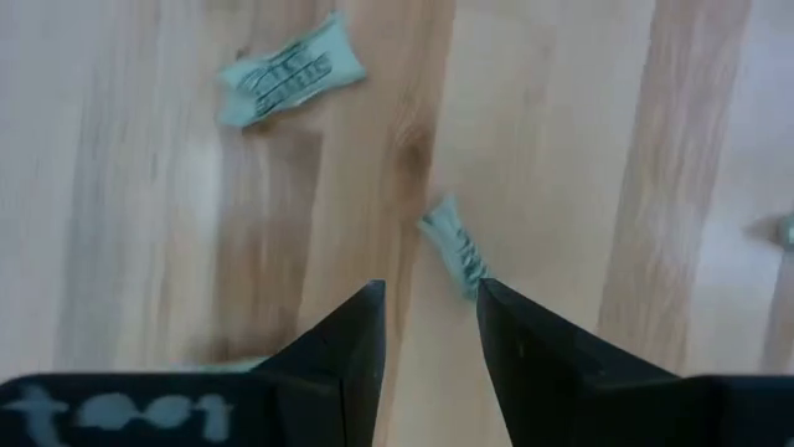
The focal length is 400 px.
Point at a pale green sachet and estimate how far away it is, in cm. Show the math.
Position in the image: (271, 81)
Edge pixels: (228, 97), (349, 45)
Span in pixels = √((349 - 228)² + (97 - 45)²) = 132 px
Actual span ≈ 4.8 cm
Distance from the camera = focal length × actual span / span in pixels = 400 × 4.8 / 132 = 14.5 cm
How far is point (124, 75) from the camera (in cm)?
14.6
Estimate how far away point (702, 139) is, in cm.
18.1
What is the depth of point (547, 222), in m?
0.17
